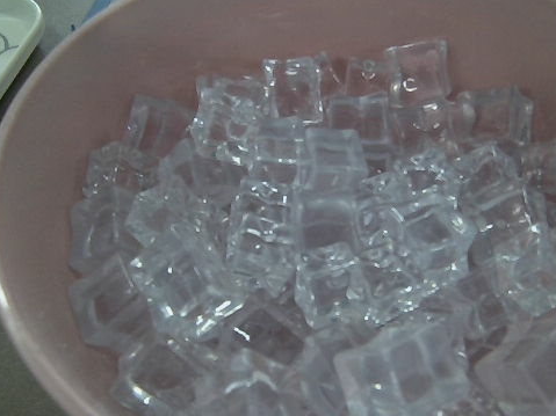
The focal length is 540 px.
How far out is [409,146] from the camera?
20.4 centimetres

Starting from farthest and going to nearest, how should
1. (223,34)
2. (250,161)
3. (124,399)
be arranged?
(223,34)
(250,161)
(124,399)

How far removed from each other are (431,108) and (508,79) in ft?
0.111

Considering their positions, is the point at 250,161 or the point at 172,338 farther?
the point at 250,161

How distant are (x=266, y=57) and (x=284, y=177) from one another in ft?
0.217

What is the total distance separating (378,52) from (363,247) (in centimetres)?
10.0

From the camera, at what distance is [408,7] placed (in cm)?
22.2

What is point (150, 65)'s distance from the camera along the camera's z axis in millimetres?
205

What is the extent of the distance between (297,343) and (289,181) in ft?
0.187

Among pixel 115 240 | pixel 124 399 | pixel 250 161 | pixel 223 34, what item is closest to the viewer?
pixel 124 399

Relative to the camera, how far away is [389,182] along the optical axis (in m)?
0.186

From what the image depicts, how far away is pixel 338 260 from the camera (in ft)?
0.546

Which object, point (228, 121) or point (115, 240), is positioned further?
point (228, 121)

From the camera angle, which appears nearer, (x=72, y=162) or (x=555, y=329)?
(x=555, y=329)

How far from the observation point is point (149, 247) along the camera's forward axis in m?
0.165

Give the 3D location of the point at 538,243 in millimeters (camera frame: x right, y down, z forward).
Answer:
(78, 11, 157)

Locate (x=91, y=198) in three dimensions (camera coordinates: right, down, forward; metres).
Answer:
(-0.061, -0.003, 0.180)

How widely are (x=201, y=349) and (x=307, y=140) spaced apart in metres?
0.085

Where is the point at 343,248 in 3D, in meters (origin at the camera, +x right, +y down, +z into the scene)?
(0.020, 0.013, 0.169)

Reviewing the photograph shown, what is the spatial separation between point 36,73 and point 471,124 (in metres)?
0.152

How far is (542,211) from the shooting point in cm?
17.8

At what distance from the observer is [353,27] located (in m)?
0.227

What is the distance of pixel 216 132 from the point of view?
0.193 m
